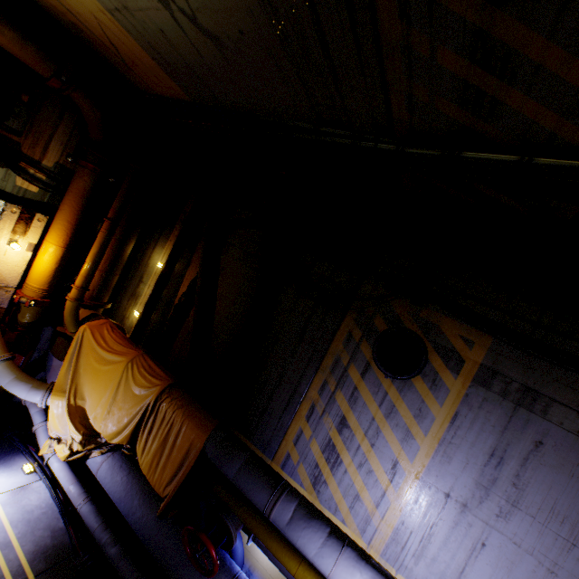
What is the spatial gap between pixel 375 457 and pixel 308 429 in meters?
1.16

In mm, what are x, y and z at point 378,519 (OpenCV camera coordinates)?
(1354, 3498, 4398)

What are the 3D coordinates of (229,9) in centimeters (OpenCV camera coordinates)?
(-59, -274, 284)

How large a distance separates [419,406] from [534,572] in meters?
2.19

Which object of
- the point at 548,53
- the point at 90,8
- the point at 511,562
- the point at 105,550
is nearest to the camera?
the point at 548,53

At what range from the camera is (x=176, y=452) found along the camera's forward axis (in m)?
4.65

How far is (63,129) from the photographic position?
18.6ft

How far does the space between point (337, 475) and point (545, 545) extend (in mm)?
2654

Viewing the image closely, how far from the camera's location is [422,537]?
4.14 metres

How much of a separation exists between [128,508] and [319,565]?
3299 millimetres

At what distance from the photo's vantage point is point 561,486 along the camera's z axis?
3.64 meters

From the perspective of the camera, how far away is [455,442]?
417 centimetres

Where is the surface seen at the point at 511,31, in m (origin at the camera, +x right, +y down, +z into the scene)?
(1.46, -1.69, 1.90)

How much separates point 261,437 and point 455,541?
3217mm

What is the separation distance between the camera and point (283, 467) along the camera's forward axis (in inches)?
202

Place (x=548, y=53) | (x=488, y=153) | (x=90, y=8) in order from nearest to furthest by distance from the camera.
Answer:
(x=548, y=53) → (x=488, y=153) → (x=90, y=8)

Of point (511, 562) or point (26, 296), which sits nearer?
point (511, 562)

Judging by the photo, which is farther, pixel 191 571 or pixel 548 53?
pixel 191 571

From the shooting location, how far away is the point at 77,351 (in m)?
5.71

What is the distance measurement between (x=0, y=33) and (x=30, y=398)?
230 inches

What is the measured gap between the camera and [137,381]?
5.25 m

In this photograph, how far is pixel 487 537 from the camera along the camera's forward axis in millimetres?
3850

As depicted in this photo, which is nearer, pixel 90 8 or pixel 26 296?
pixel 90 8
